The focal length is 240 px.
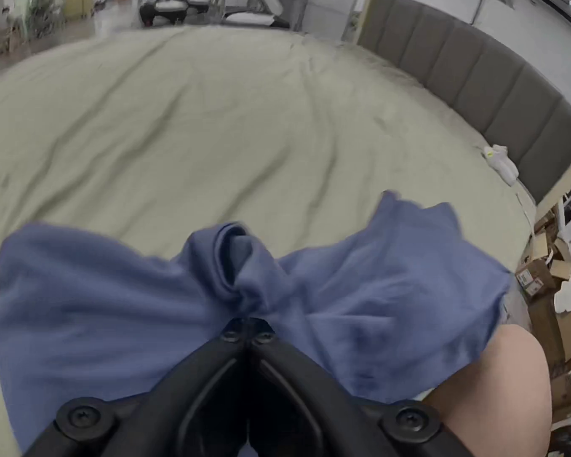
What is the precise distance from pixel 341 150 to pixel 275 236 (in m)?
0.164

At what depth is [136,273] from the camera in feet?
0.431

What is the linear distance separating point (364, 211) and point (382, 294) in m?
0.098

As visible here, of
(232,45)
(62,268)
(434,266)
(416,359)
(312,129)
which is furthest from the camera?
(232,45)

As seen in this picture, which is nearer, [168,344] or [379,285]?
[168,344]

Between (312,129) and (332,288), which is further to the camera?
(312,129)

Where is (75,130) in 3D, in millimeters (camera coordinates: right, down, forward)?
(-263, -125, 204)

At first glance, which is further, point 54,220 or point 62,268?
point 54,220

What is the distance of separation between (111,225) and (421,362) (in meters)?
0.258

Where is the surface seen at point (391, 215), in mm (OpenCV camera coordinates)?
(110, -13, 233)

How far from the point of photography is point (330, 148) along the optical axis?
28.8 centimetres

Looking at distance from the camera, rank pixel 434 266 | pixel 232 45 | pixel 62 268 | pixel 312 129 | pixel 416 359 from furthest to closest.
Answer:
pixel 232 45 > pixel 312 129 > pixel 434 266 > pixel 416 359 > pixel 62 268

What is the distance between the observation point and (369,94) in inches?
18.63

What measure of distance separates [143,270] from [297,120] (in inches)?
10.82

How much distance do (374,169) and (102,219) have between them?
303 mm

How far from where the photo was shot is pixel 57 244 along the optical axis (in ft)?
0.371

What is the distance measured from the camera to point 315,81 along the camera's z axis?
43.0 centimetres

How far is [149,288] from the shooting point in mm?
134

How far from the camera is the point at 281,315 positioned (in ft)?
0.466

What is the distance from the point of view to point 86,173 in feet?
0.577

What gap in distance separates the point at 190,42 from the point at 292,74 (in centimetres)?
33.0

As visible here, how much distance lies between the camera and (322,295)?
16.4 cm

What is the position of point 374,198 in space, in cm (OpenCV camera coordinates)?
(10.0, -3.2, 25.6)
